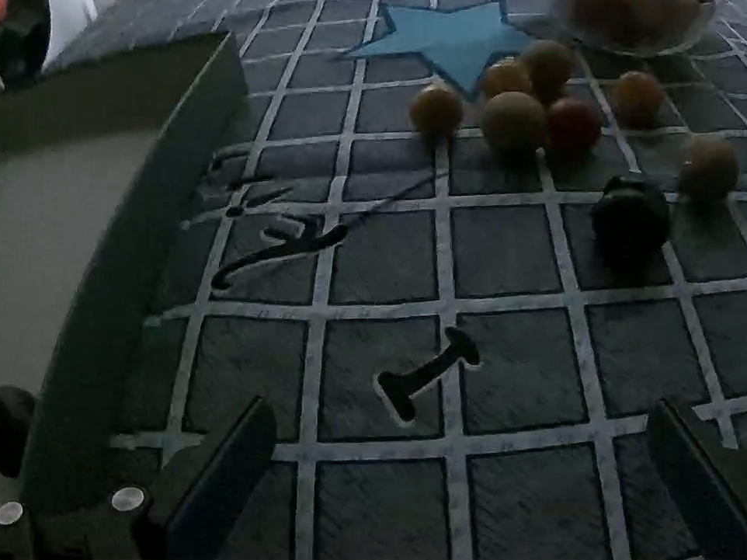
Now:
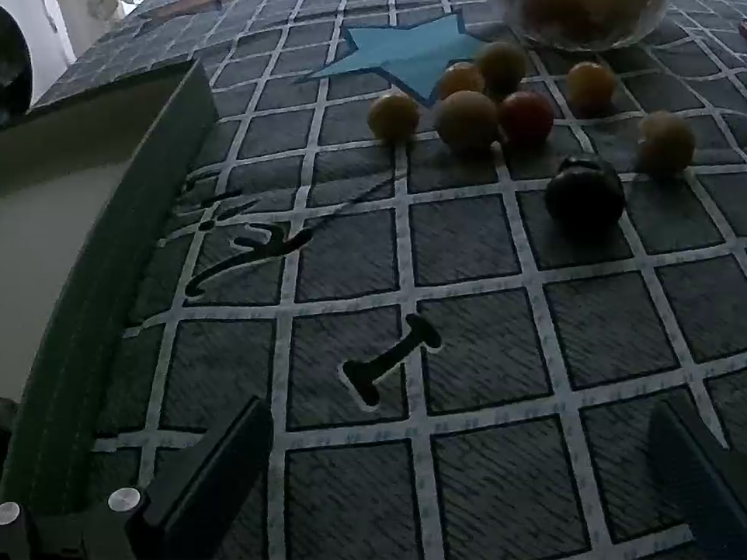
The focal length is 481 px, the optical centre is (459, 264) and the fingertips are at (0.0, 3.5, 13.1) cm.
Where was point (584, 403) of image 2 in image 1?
[617, 432]
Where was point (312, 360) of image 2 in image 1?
[346, 368]
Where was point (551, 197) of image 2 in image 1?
[598, 215]
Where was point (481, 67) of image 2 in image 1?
[530, 67]
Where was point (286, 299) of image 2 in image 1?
[319, 300]
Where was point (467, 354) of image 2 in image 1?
[505, 373]
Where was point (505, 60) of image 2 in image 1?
[554, 62]
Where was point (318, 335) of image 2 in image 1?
[353, 342]
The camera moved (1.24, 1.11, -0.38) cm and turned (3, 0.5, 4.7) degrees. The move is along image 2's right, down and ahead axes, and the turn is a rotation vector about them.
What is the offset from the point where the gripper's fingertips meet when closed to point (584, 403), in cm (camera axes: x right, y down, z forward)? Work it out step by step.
In image 1: (617, 432)
Lens distortion: too large to triangulate
Depth: about 12.2 cm
Right of the camera: about 3.3 cm
Down from the camera: about 3.7 cm
From the fingertips = (right, down, depth) - fingertips = (3.3, 3.7, 12.2) - (0.0, 3.5, 13.1) = (3.3, 0.2, -0.9) cm
Between the fingers? maybe
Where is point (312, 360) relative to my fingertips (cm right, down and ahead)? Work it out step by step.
In image 1: (346, 368)
Lens distortion: small
With the camera's turn undone = (346, 368) rotated by (-3, -0.5, -4.7) degrees = (350, 404)
Shift in y = 404 - 360 = 44 px
Pixels from centre = 404 - 264 = 140 px
Depth = (focal length * move down - pixels from centre * move ahead) / shift = (481 * 1.11 - 140 * (-0.38)) / 44 = (533.91 - (-53.2)) / 44 = 587.11 / 44 = 13.3 cm
Right of the camera: about -4.3 cm
Down from the camera: about 2.8 cm
From the fingertips = (right, down, depth) - fingertips = (-4.3, 2.8, 13.3) - (0.0, 3.5, 13.1) = (-4.3, -0.7, 0.2) cm
Between the fingers? maybe
